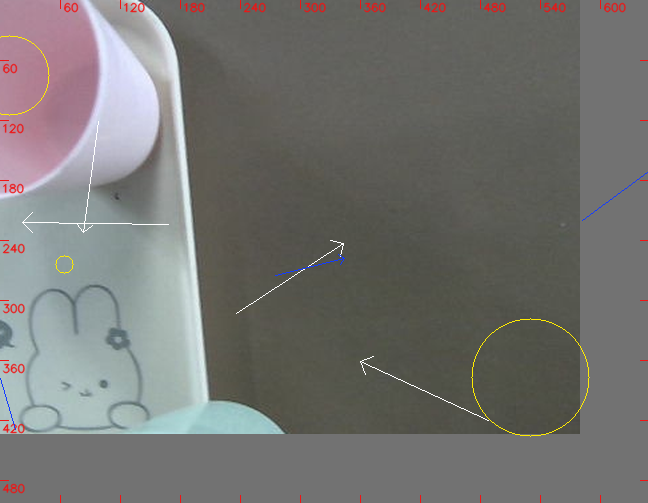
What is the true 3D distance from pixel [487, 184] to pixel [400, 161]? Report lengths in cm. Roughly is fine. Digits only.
4
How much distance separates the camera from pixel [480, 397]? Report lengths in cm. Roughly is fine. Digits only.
25
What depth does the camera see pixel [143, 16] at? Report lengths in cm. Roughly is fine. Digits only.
26
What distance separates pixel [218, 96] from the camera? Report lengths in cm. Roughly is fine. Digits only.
26
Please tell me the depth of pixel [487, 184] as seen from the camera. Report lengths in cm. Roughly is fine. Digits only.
25
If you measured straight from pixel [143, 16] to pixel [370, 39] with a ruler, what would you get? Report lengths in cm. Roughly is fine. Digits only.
9
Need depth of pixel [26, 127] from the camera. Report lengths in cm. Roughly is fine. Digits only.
25
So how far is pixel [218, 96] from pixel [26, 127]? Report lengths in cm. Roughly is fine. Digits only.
8
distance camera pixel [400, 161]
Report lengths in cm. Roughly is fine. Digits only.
25
